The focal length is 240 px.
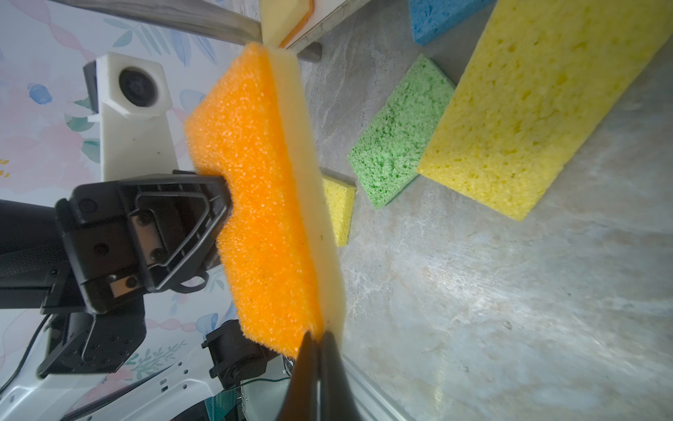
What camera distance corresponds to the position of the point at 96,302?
5.20 inches

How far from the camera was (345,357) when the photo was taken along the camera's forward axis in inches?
13.80

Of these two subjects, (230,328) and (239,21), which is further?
(230,328)

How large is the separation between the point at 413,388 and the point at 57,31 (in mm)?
765

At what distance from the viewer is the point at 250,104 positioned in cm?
8.6

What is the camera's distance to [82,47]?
44.1 centimetres

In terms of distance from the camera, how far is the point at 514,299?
17.9cm

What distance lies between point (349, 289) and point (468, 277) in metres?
0.158

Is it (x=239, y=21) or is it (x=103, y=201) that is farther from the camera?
(x=239, y=21)

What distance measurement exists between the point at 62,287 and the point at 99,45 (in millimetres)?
500

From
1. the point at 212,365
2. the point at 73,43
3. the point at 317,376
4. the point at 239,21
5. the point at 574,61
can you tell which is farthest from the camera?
the point at 73,43

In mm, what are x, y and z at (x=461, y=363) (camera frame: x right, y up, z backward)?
(131, -131, -216)

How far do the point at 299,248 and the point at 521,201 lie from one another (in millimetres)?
158

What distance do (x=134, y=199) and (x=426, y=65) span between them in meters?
0.226

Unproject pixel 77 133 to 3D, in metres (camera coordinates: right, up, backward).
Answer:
(-0.462, 0.139, -0.453)

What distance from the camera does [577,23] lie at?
123 millimetres

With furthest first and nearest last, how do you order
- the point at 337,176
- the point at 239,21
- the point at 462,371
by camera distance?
the point at 337,176 → the point at 239,21 → the point at 462,371

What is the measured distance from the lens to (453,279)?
21.3cm

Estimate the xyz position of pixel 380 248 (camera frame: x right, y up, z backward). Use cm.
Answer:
(7.1, -4.1, -27.3)

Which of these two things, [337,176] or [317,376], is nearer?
[317,376]

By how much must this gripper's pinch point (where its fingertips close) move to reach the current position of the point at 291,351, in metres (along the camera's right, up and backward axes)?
(-0.011, -0.006, -0.007)

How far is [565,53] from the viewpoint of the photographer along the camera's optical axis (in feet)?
0.419

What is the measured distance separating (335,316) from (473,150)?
0.475ft

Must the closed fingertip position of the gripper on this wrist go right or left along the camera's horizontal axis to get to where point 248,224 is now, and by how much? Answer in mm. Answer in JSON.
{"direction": "left", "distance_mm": 30}

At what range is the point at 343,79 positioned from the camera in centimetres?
28.5

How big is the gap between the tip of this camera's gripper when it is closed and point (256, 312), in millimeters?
38

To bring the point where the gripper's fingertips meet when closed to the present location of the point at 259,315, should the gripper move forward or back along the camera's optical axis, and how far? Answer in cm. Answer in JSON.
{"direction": "forward", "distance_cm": 2.2}
